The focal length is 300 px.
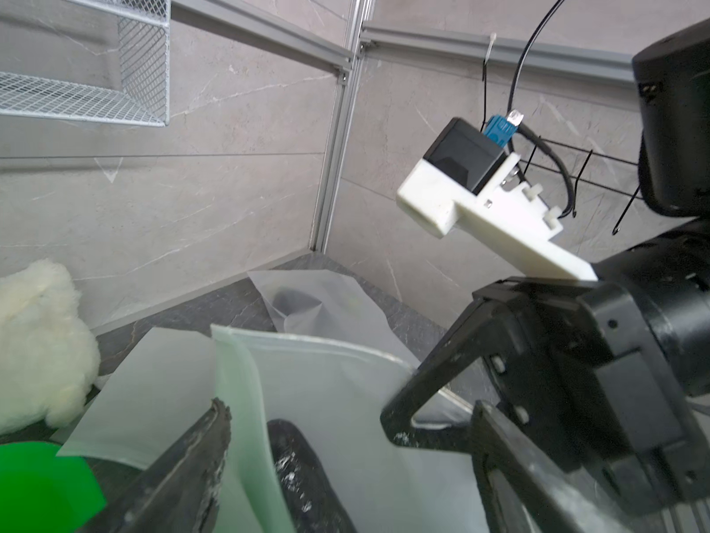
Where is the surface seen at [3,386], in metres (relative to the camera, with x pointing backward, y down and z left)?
(-0.269, 0.101, 0.318)

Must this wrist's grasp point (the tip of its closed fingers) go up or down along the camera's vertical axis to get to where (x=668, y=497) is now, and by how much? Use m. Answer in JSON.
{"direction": "down", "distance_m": 0.020}

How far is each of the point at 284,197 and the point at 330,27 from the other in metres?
0.324

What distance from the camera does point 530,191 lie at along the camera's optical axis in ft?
0.460

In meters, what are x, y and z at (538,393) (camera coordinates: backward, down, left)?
(-0.125, 0.048, -0.075)

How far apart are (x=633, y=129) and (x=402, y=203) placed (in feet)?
1.710

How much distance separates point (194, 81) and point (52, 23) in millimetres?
150

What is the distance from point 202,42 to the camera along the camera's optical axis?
40.0 cm

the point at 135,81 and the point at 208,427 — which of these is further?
the point at 135,81

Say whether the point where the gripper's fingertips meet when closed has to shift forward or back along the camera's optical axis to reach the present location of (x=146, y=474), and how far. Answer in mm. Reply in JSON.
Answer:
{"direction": "back", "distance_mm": 31}

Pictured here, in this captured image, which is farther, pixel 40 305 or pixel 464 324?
pixel 40 305

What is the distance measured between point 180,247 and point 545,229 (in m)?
0.528

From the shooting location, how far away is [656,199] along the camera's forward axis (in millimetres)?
124

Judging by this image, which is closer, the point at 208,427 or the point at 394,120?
the point at 208,427

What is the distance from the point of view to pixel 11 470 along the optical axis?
215mm

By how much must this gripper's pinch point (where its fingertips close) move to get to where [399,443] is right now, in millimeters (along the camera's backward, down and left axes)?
(-52, 34, -23)

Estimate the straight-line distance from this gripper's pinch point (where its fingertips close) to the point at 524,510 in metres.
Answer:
0.048

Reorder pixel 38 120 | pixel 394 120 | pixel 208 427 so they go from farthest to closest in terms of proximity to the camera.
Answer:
pixel 394 120, pixel 38 120, pixel 208 427

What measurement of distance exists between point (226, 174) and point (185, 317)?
23.6cm

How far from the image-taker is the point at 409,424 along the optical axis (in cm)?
14.6

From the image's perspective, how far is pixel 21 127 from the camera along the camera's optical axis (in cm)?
30.2

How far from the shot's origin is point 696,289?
116 mm

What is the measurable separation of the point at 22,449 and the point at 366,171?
2.136 ft

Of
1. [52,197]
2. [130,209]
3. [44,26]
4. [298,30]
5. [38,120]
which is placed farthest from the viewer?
[298,30]

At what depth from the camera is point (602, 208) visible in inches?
19.27

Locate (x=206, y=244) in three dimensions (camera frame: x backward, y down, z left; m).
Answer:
(-0.540, -0.039, 0.271)

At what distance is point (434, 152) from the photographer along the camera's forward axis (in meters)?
0.136
